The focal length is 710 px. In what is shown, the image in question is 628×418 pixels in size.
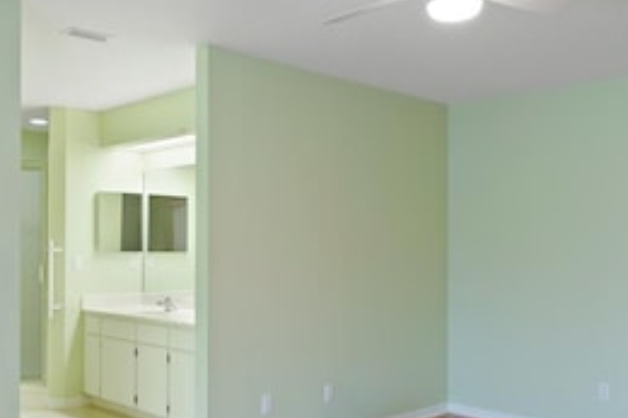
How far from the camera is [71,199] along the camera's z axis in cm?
608

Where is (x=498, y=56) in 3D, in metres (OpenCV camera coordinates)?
(1.11, -0.90, 4.29)

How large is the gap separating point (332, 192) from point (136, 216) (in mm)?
2275

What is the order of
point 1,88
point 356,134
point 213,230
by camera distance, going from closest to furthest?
point 1,88, point 213,230, point 356,134

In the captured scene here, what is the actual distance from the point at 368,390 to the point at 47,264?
3.05 metres

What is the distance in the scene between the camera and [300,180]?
4.65 metres

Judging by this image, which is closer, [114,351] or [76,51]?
[76,51]

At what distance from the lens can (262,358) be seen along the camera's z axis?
4347 mm

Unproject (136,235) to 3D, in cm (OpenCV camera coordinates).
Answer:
(-156, 25, 636)

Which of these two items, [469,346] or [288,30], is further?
[469,346]

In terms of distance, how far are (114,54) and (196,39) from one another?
64 cm

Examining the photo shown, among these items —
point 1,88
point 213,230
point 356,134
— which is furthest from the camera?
point 356,134

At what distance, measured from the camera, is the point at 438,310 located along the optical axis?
5607mm

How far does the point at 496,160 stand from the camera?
5425 millimetres

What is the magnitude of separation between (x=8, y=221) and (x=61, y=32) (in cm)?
116

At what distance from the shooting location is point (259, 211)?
439 centimetres

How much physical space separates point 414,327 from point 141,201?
2680 millimetres

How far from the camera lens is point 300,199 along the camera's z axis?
4.64 meters

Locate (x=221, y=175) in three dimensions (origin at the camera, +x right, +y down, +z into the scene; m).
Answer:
(-0.54, -0.19, 4.19)

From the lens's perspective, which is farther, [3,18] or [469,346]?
[469,346]

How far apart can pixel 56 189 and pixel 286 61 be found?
2.69 meters

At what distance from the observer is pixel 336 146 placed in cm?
488

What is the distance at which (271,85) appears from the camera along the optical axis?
14.7 feet
